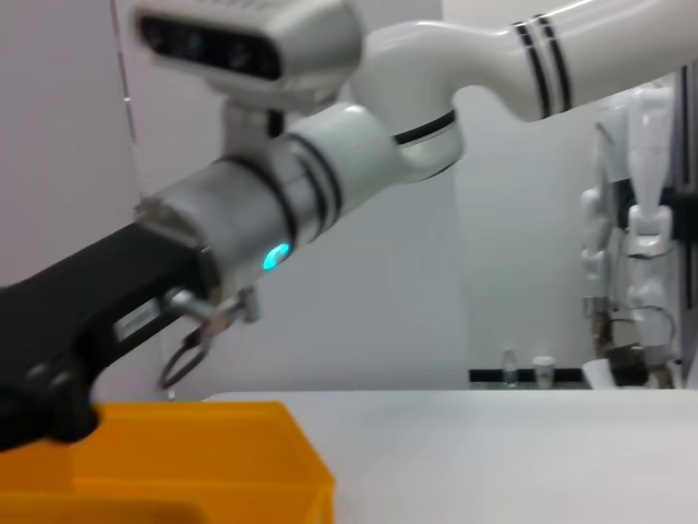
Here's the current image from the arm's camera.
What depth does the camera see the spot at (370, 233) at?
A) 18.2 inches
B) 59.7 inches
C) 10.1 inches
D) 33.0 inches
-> D) 33.0 inches
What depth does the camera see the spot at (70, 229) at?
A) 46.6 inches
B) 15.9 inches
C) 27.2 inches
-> C) 27.2 inches
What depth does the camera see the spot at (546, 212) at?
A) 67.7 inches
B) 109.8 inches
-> B) 109.8 inches
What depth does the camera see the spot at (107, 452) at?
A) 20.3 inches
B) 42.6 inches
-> A) 20.3 inches
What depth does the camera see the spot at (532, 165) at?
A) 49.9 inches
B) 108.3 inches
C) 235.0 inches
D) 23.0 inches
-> B) 108.3 inches
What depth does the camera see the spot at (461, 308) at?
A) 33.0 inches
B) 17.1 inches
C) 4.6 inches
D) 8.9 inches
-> A) 33.0 inches
